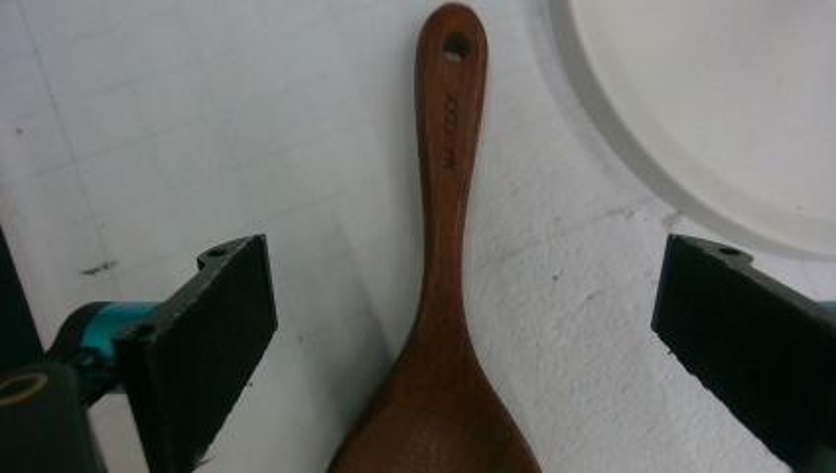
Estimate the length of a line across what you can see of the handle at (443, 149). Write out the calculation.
True size ≈ 1.7 cm
Edges: (419, 147), (474, 152)
Apparent size = √((474 - 419)² + (152 - 147)²) = 55 px
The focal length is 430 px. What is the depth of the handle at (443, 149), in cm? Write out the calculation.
Depth = focal length · true size / apparent size = 430 · 1.7 / 55 = 13.3 cm
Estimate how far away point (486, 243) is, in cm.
14.3
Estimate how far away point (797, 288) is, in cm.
15.1
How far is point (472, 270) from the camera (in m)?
0.142
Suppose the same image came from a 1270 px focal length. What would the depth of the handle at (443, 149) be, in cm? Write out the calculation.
Depth = focal length · true size / apparent size = 1270 · 1.7 / 55 = 39.3 cm
